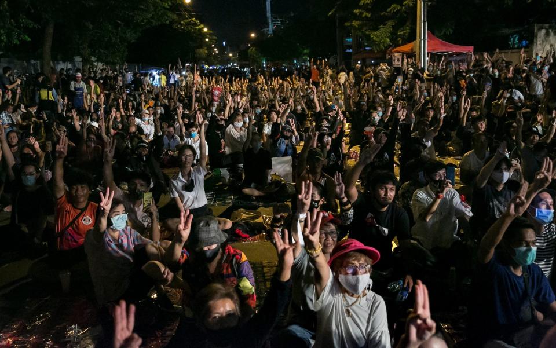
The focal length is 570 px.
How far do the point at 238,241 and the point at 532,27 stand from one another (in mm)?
33200

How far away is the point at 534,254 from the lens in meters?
4.06

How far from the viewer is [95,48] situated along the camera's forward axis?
29.5 metres

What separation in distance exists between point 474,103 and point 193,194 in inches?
493

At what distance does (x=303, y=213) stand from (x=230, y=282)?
757 millimetres

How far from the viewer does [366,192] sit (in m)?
7.37

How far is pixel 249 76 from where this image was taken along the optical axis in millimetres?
37812

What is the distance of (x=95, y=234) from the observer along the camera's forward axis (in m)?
4.80

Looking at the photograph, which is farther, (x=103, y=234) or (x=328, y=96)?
(x=328, y=96)

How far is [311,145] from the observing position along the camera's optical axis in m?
8.27

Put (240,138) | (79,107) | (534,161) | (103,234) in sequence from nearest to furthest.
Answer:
1. (103,234)
2. (534,161)
3. (240,138)
4. (79,107)

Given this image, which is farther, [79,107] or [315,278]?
[79,107]

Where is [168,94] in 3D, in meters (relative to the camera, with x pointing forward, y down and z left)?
(22.80, -3.20, 4.43)

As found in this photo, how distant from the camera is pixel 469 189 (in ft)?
26.9

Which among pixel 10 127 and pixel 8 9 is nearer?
pixel 10 127

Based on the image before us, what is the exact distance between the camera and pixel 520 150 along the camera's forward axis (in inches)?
330

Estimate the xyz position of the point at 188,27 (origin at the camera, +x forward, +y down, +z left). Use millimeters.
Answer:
(55625, -14419, 8805)

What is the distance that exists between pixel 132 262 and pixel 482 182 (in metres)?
3.70

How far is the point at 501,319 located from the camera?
12.9 ft

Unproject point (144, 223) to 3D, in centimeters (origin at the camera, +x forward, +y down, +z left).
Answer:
(647, 56, 153)

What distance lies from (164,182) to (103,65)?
2456 cm

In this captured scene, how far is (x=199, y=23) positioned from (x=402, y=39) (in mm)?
32630

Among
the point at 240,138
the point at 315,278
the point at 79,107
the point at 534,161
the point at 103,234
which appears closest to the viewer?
the point at 315,278
